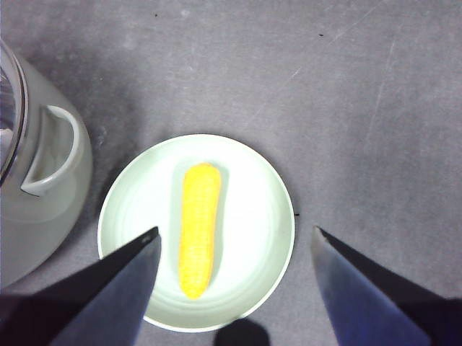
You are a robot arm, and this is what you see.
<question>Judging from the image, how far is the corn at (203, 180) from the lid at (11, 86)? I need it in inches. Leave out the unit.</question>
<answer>7.1</answer>
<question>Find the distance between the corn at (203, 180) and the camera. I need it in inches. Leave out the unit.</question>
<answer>13.0</answer>
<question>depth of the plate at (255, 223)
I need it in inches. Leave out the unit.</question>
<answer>13.9</answer>
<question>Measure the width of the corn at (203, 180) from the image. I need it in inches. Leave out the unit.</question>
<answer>1.3</answer>
